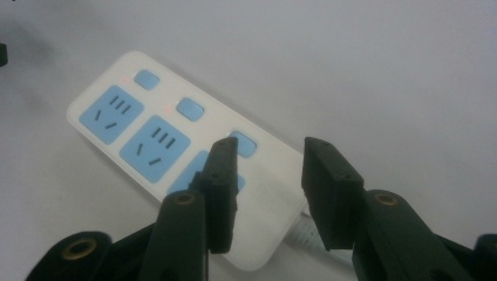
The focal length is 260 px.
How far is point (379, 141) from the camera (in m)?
0.179
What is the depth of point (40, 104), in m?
0.213
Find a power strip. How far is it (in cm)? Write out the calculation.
Position in the image: (147, 117)
Opposite edges: (156, 197), (230, 110)
Apparent size = √((230 − 156)² + (197 − 110)²) = 114 px
Physical size ≈ 6.8 cm
Distance from the camera = focal length × physical size / apparent size = 260 × 6.8 / 114 = 15.5 cm
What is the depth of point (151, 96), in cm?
17.2
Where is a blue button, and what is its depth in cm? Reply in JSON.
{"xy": [145, 79], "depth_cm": 17.7}
